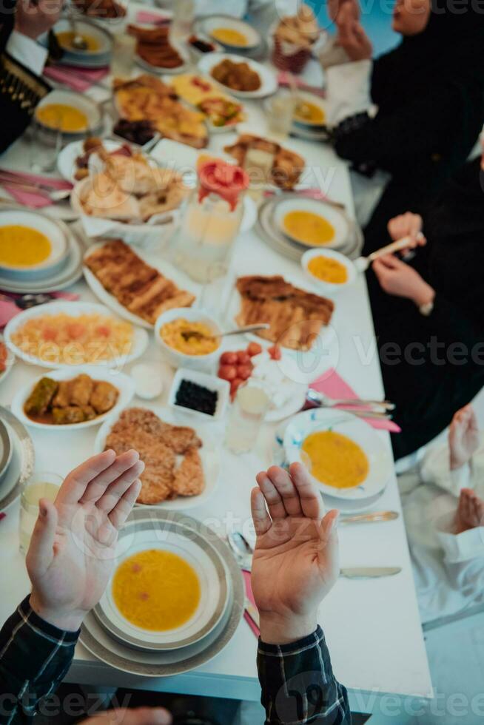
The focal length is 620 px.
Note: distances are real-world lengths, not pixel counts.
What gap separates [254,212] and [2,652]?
1.67 metres

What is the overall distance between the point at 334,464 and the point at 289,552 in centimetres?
47

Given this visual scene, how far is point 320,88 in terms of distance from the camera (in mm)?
3215

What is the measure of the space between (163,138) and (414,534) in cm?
169

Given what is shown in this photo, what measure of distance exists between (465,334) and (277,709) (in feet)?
4.90

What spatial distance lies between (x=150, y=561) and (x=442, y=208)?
186 centimetres

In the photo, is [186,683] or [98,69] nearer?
[186,683]

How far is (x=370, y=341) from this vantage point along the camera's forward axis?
6.65 feet

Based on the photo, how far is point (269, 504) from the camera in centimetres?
121

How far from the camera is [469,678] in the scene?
5.93 feet

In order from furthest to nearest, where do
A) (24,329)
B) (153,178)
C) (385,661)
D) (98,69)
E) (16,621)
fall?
(98,69)
(153,178)
(24,329)
(385,661)
(16,621)

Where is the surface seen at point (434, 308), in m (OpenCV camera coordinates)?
(0.69, -0.20, 2.24)

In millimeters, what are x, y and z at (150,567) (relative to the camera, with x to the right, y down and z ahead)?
(-184, 412, 1250)

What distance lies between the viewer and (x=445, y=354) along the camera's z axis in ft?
7.48

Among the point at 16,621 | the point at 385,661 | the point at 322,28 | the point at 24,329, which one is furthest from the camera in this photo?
the point at 322,28

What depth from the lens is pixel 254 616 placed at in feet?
4.11

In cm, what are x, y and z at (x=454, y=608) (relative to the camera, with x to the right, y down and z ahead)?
(58, 68, 171)

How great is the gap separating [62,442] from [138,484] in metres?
0.40

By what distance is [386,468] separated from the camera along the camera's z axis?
1622 mm

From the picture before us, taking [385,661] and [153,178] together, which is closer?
[385,661]

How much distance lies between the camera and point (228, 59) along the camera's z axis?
297cm

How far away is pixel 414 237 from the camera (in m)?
2.42

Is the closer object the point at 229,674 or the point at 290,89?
the point at 229,674
